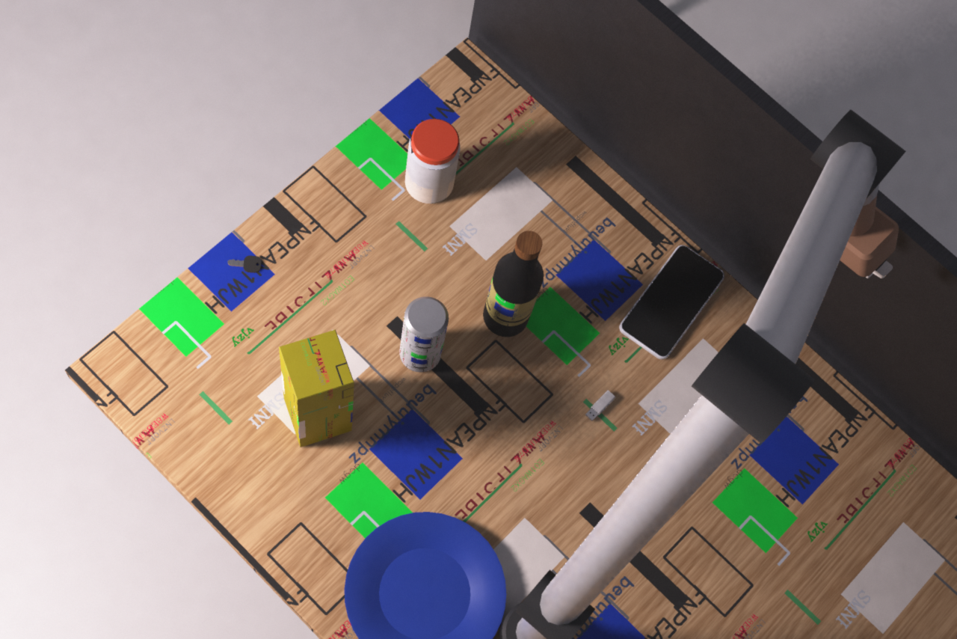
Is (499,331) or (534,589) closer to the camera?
(534,589)

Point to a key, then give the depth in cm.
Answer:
(247,263), 180.9 cm

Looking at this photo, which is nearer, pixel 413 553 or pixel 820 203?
pixel 820 203

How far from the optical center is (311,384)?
1563 millimetres

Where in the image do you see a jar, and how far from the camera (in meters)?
(432, 161), 1.756 meters

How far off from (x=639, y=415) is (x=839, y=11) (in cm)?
155.8

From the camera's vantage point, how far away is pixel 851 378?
186.6 cm

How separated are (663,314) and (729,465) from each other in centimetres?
21.3

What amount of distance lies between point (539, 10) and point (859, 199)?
717mm

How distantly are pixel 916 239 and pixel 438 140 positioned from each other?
592 millimetres

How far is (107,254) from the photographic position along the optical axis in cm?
264.4

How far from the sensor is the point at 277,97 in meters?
2.800

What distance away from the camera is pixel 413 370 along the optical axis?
1.775m

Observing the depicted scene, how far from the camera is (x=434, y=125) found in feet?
5.813

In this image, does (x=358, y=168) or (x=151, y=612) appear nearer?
(x=358, y=168)

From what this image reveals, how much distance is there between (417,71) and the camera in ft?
9.362

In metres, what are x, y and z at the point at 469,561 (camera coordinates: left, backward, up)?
(0.011, -1.694, -0.292)

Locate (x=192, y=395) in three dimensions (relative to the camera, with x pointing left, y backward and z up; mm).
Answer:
(356, -1743, -94)

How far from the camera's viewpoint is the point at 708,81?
1.642 metres
